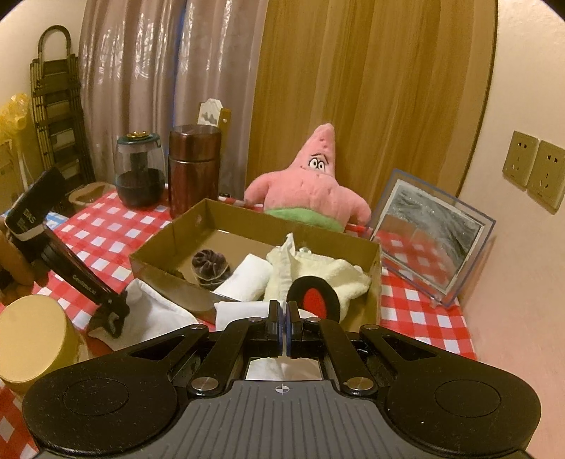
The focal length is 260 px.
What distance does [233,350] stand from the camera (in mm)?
73

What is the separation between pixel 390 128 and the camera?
1.572 feet

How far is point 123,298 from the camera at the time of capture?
0.279 m

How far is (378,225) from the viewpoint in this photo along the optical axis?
0.480m

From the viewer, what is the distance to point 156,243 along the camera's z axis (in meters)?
0.371

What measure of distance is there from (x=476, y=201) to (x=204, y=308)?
535mm

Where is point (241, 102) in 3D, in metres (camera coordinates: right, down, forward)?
(-0.228, -0.791, 1.312)

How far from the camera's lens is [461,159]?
467mm

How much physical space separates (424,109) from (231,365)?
1.888ft

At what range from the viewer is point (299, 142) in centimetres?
54.1

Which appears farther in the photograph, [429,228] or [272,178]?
[272,178]

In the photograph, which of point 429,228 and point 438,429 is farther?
point 429,228

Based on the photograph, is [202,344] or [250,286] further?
[250,286]

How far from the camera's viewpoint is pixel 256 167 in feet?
1.948

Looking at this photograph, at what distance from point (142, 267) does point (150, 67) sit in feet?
5.198

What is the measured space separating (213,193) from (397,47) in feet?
1.612

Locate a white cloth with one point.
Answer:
(240, 313)

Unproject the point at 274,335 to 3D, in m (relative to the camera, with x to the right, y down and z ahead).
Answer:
(-0.003, 0.034, 0.094)
